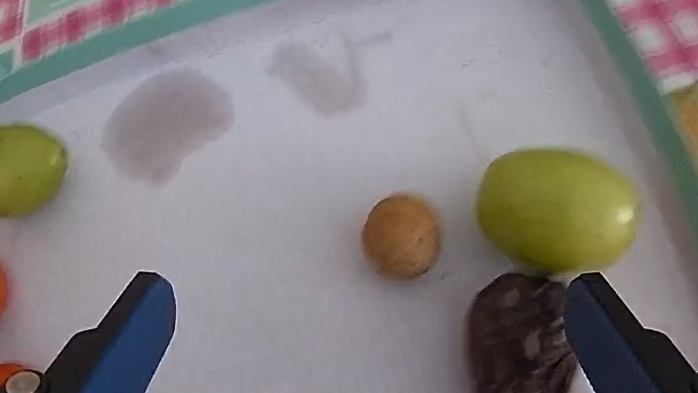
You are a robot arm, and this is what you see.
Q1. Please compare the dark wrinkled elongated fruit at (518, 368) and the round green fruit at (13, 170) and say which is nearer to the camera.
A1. the dark wrinkled elongated fruit

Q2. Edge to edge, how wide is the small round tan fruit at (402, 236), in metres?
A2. 0.024 m

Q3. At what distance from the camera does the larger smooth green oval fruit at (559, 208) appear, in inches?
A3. 5.3 in

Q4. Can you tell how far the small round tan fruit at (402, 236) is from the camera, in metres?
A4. 0.146 m

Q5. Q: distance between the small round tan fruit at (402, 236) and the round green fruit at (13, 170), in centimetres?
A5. 14.2 cm

